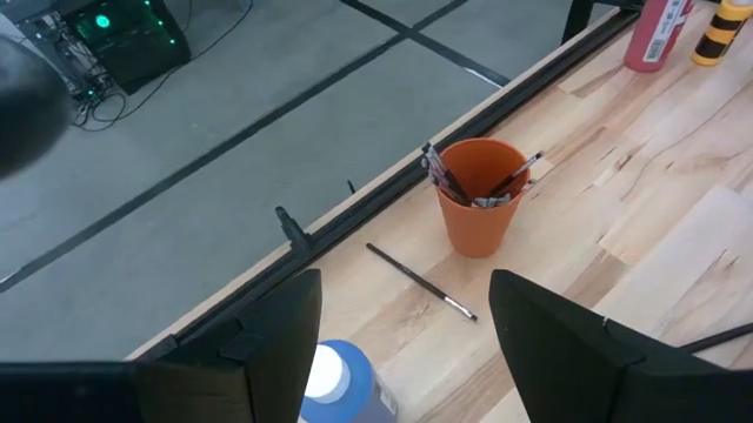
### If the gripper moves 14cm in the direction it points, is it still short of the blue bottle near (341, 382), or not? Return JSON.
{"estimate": false}

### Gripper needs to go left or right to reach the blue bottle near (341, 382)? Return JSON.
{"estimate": "left"}

